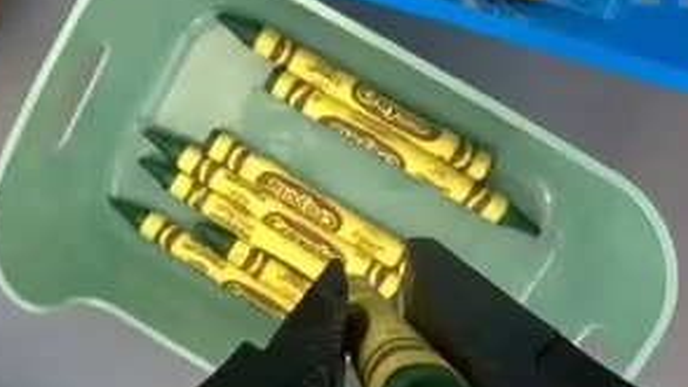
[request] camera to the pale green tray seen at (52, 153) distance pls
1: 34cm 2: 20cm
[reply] 2: 20cm
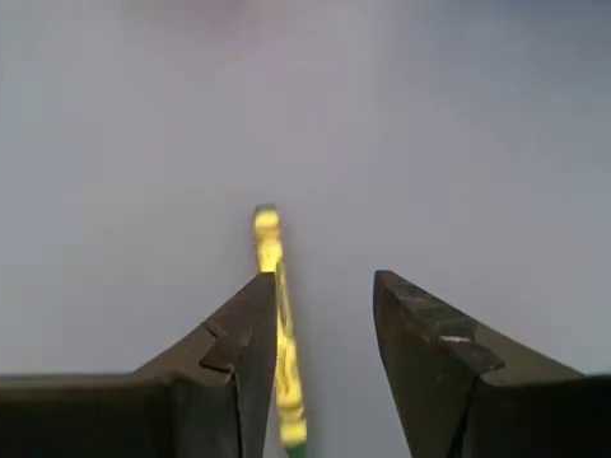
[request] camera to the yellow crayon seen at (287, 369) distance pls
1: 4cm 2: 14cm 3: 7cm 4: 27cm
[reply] 2: 14cm
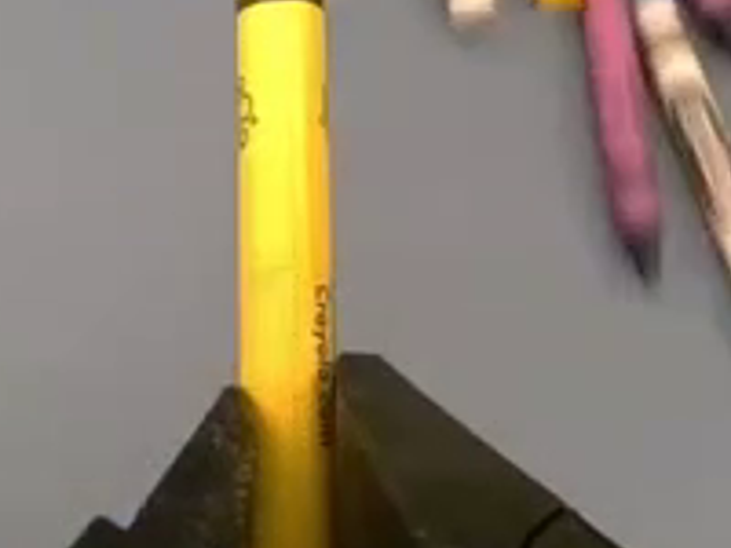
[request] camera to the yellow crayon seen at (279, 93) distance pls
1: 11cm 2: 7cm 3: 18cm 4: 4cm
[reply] 1: 11cm
